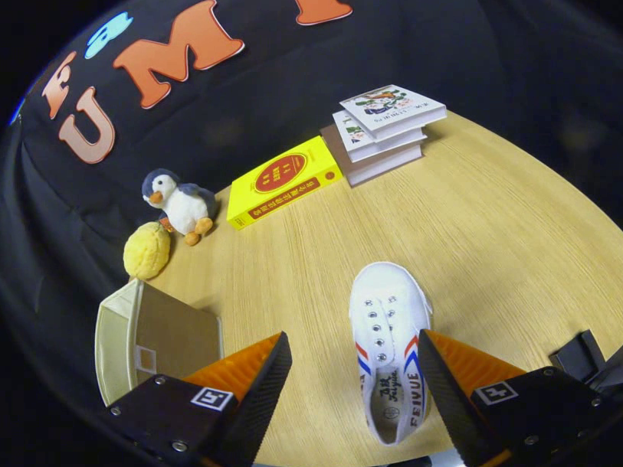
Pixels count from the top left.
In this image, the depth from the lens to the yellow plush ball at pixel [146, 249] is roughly 55.6 cm.
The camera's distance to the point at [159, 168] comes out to 72.2 cm.
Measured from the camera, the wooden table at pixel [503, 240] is 25.7 cm away.
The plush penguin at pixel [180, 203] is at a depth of 54.8 cm.
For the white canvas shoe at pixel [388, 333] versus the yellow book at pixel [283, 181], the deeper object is the yellow book.
